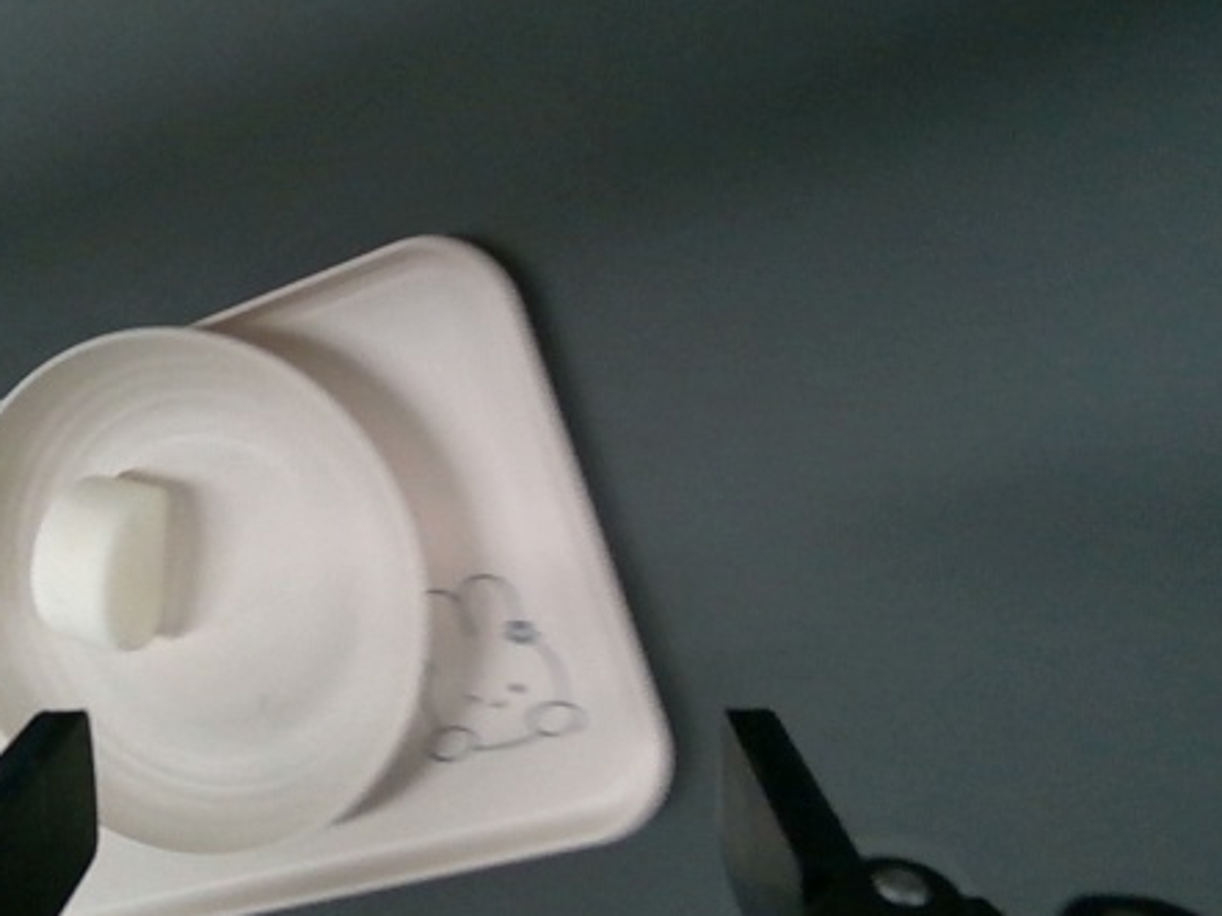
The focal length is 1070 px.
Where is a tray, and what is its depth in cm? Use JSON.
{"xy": [533, 754], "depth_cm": 38.3}
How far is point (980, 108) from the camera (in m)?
0.334
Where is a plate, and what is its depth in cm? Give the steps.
Location: (263, 713)
Edge pixels: (190, 329), (190, 851)
Size in the image = 851 - 329 = 522 px
Physical size ~ 20.5 cm
Distance = focal length * physical size / size in the image = 1070 * 20.5 / 522 = 42.0 cm
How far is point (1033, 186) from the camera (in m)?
0.331
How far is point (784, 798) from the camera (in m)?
0.123
